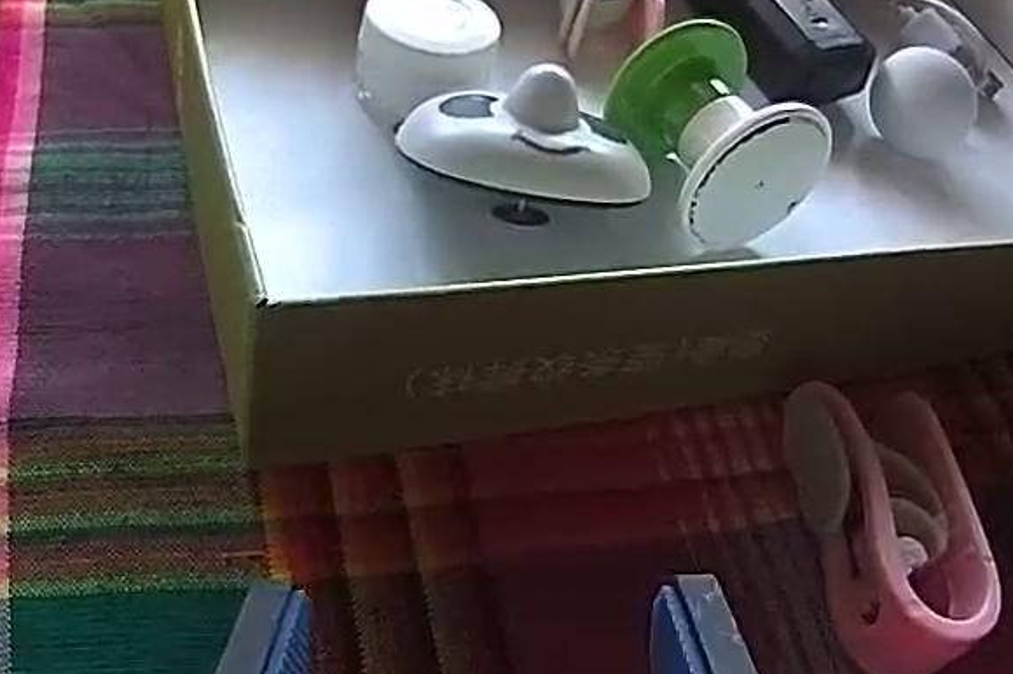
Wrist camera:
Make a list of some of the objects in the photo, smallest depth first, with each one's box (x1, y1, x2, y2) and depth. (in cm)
green and white suction cup: [604, 17, 833, 251]; 18.4 cm
white ball: [866, 45, 982, 162]; 23.0 cm

